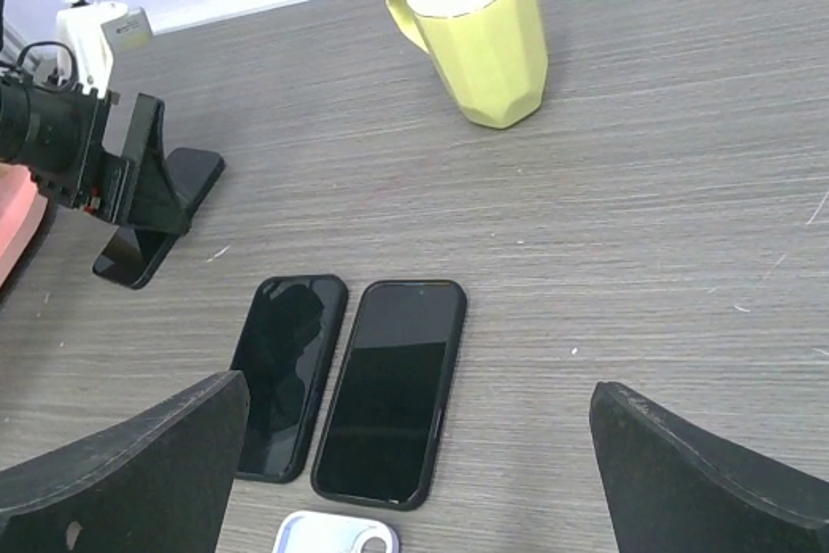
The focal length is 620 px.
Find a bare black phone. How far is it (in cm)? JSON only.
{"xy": [383, 426], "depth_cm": 37.8}
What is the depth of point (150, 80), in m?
0.692
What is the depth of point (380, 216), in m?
0.473
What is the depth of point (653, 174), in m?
0.410
